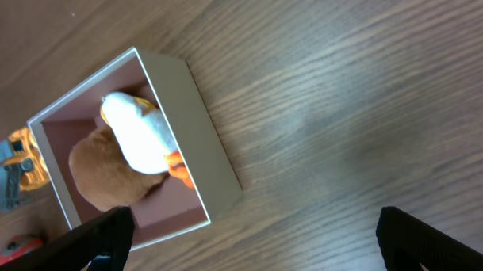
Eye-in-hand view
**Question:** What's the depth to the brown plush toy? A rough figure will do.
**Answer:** Close to 31 centimeters.

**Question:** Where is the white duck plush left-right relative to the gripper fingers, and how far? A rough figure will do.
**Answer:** My estimate is 14 centimeters left.

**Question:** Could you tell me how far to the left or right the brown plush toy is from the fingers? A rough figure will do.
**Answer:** That's 17 centimeters left.

